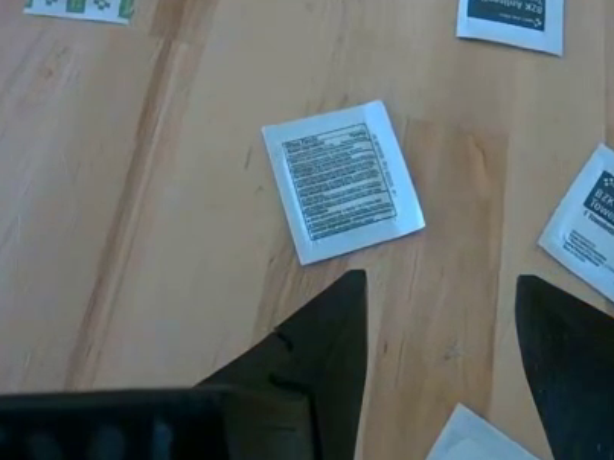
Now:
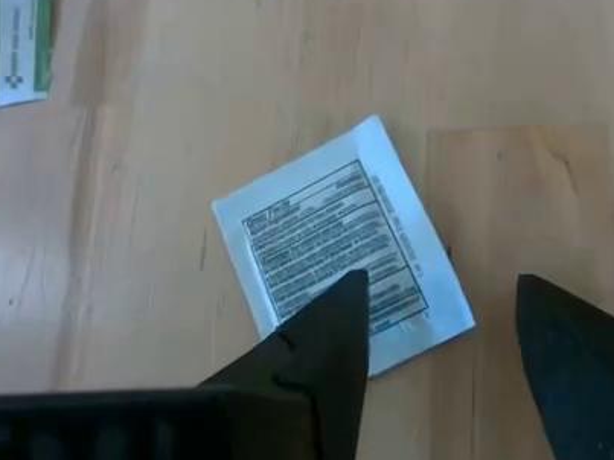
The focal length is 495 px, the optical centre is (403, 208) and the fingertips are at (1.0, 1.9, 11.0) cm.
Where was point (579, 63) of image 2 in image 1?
[498, 101]
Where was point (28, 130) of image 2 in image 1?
[108, 43]
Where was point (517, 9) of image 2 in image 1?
[470, 61]
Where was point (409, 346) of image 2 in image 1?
[382, 235]
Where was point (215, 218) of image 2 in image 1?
[263, 137]
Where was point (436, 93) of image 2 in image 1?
[416, 96]
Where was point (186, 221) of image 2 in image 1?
[239, 135]
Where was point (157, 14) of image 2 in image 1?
out of view
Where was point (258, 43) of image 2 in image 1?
[304, 34]
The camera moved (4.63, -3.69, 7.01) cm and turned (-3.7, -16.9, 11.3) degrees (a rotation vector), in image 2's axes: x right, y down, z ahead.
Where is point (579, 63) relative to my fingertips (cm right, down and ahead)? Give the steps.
Match in image 1: (498, 101)
Lens distortion: small
Without the rotation = (498, 101) rotated by (3.7, 16.9, -11.3) degrees = (636, 20)
Shift in x = 636 - 579 = 57 px
Pixels from centre = 636 - 403 = 233 px
Depth = (focal length · move right - pixels from centre · move ahead) / shift = (495 · 4.63 - 233 · 7.01) / 57 = (2291.85 - 1633.33) / 57 = 658.52 / 57 = 11.6 cm
Right of the camera = (x - centre x) · depth / focal length = (579 - 403) · 11.6 / 495 = 4.1 cm
Down from the camera = (y - centre y) · depth / focal length = (63 - 208) · 11.6 / 495 = -3.4 cm
From the fingertips = (right, down, depth) - fingertips = (4.1, -3.4, 11.6) - (1.0, 1.9, 11.0) = (3.1, -5.3, 0.6) cm
Would the fingertips close on that exact spot? no
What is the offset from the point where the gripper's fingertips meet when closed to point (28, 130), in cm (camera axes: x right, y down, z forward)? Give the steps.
Match in image 1: (108, 43)
Lens distortion: small
Without the rotation = (108, 43) rotated by (3.7, 16.9, -11.3) degrees = (251, 71)
Shift in x = 251 - 28 = 223 px
Pixels from centre = 251 - 403 = -152 px
Depth = (focal length · move right - pixels from centre · move ahead) / shift = (495 · 4.63 - (-152) · 7.01) / 223 = (2291.85 - (-1065.52)) / 223 = 3357.37 / 223 = 15.1 cm
Right of the camera ≈ -11.6 cm
Down from the camera ≈ -2.4 cm
From the fingertips = (right, down, depth) - fingertips = (-11.6, -2.4, 15.1) - (1.0, 1.9, 11.0) = (-12.6, -4.3, 4.1) cm
Would the fingertips close on that exact spot? no
